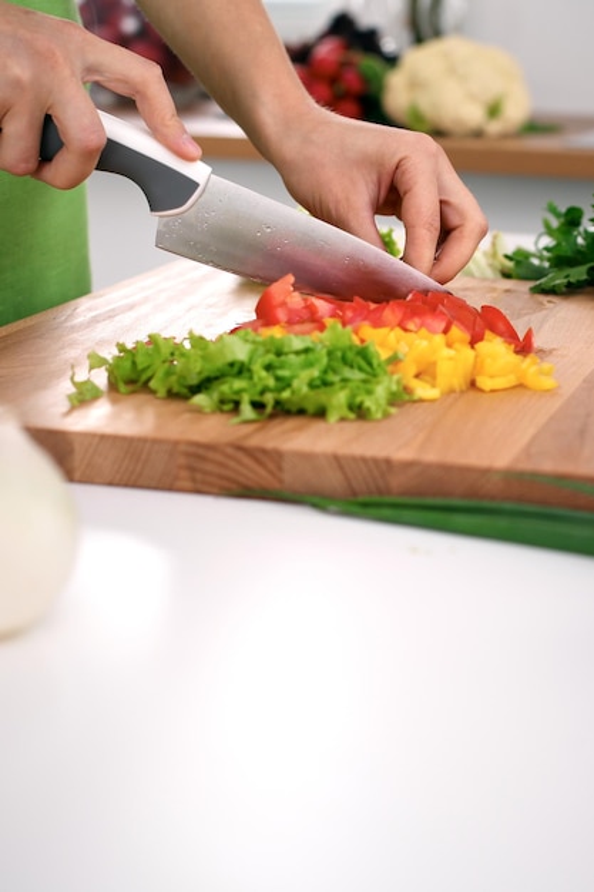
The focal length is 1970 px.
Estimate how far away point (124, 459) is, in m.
1.153
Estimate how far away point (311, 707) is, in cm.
94.2
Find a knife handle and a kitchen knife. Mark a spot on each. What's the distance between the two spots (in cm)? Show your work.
Knife handle: pixel (141, 164), depth ≈ 128.6 cm
Kitchen knife: pixel (245, 223), depth ≈ 134.8 cm
Gap in the image plane ≈ 7.3 cm
Depth gap = 134.8 − 128.6 = 6.2 cm
Straight-line distance = √(gap in the image plane² + depth gap²) = √(7.3² + 6.2²) = 9.6 cm
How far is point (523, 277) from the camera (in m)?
1.677
